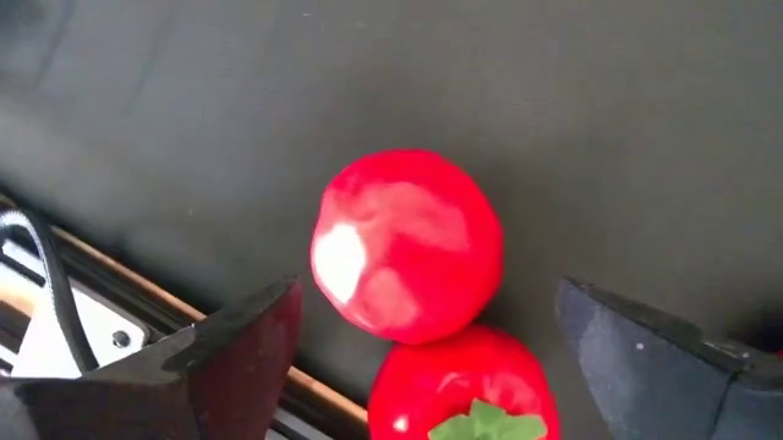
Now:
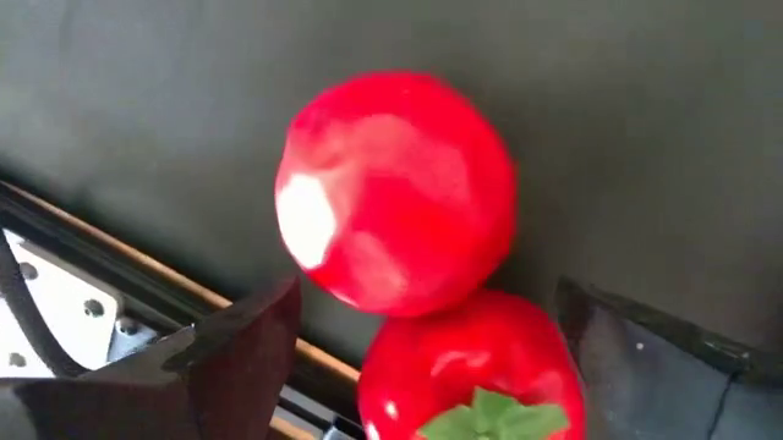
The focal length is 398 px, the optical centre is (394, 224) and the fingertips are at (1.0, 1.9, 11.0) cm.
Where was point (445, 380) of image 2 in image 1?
[449, 393]
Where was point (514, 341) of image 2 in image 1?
[501, 364]
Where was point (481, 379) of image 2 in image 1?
[477, 393]
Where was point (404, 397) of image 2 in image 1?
[412, 409]
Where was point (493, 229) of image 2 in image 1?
[486, 273]
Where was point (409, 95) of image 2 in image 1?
[428, 168]
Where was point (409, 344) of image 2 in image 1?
[415, 365]
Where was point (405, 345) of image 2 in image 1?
[412, 366]
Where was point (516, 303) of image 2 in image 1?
[502, 335]
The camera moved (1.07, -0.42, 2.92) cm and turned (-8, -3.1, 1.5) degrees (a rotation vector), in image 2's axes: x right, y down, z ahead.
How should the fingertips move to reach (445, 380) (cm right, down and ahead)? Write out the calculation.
Match in image 1: (449, 393)
Lens distortion: small
With the camera's turn undone = (449, 393) rotated by (8, 3.1, -1.5) degrees = (472, 330)
Shift in y = 330 - 380 = -50 px
Pixels from centre = 330 - 224 = 106 px
Depth = (focal length · move down - pixels from centre · move ahead) / shift = (398 · (-0.42) - 106 · 2.92) / (-50) = (-167.16 - 309.52) / (-50) = -476.68 / (-50) = 9.5 cm
Right of the camera = (x - centre x) · depth / focal length = (445 - 394) · 9.5 / 398 = 1.2 cm
Down from the camera = (y - centre y) · depth / focal length = (380 - 224) · 9.5 / 398 = 3.7 cm
From the fingertips = (right, down, depth) - fingertips = (1.2, 3.7, 9.5) - (1.0, 1.9, 11.0) = (0.2, 1.8, -1.5) cm
Would closing now pinch that exact spot? maybe
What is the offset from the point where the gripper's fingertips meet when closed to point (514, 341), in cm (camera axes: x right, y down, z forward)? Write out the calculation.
Match in image 1: (501, 364)
Lens distortion: small
With the camera's turn undone = (501, 364) rotated by (8, 3.1, -1.5) degrees = (523, 303)
Shift in y = 303 - 341 = -38 px
Pixels from centre = 303 - 224 = 79 px
Depth = (focal length · move down - pixels from centre · move ahead) / shift = (398 · (-0.42) - 79 · 2.92) / (-38) = (-167.16 - 230.68) / (-38) = -397.84 / (-38) = 10.5 cm
Right of the camera = (x - centre x) · depth / focal length = (514 - 394) · 10.5 / 398 = 3.2 cm
Down from the camera = (y - centre y) · depth / focal length = (341 - 224) · 10.5 / 398 = 3.1 cm
From the fingertips = (right, down, depth) - fingertips = (3.2, 3.1, 10.5) - (1.0, 1.9, 11.0) = (2.2, 1.2, -0.5) cm
Would closing now pinch that exact spot? maybe
